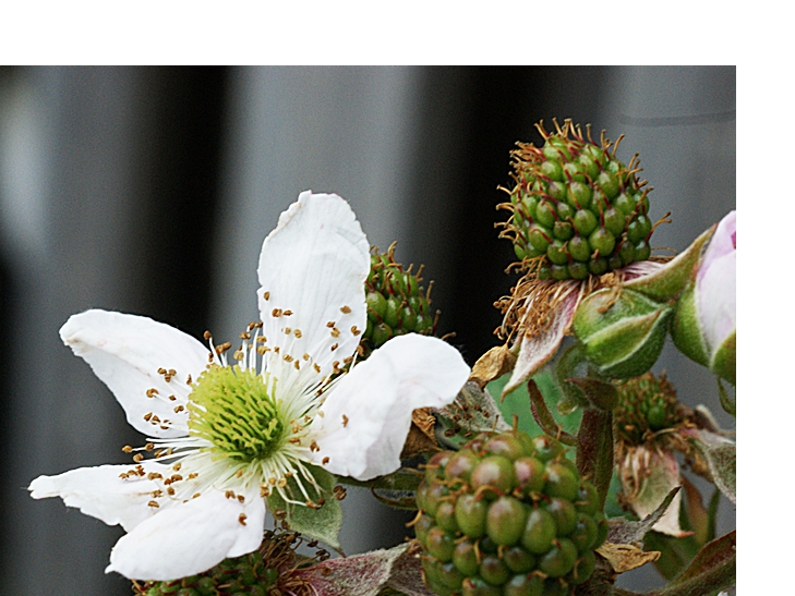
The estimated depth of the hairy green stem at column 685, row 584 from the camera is 0.105 m.
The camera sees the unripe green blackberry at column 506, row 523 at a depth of 0.090 m.
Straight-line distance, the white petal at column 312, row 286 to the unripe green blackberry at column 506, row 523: 0.027 m.
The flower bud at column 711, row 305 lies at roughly 0.097 m from the camera.
